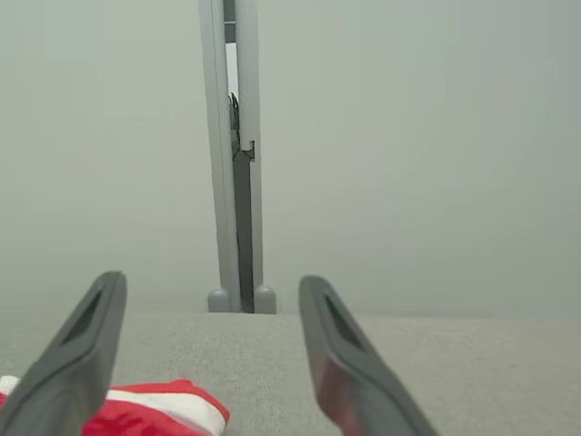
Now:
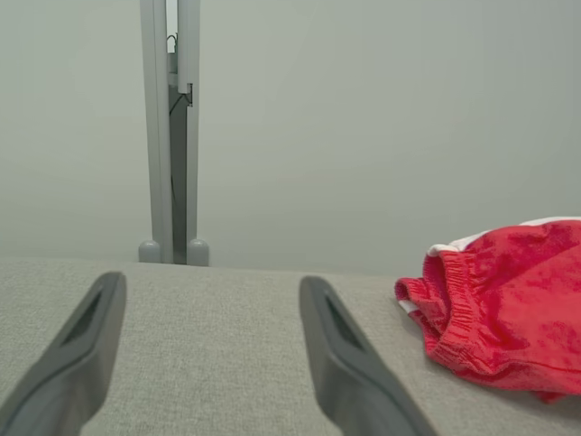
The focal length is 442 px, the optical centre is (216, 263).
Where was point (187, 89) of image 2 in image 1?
[249, 146]
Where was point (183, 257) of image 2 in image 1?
[250, 305]
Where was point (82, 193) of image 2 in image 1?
[154, 247]
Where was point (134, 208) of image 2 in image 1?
[203, 257]
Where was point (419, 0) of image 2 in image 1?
[472, 43]
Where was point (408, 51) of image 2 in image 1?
[464, 91]
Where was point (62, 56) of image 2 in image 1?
[135, 125]
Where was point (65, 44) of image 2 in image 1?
[137, 114]
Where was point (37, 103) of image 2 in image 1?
[113, 168]
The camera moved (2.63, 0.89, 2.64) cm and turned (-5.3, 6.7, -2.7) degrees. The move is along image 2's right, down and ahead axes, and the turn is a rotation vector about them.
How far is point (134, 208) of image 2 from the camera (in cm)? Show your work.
Same point in image 1: (203, 257)
Lens distortion: small
Without the rotation = (203, 257) rotated by (5.3, -6.7, 2.7) degrees = (152, 214)
Disparity in x = 152 - 134 = 18 px
Pixels from centre = 152 - 216 = -64 px
Depth = (focal length * move right - pixels from centre * move ahead) / disparity = (442 * 2.63 - (-64) * 2.64) / 18 = (1162.46 - (-168.96)) / 18 = 1331.42 / 18 = 74.0 cm
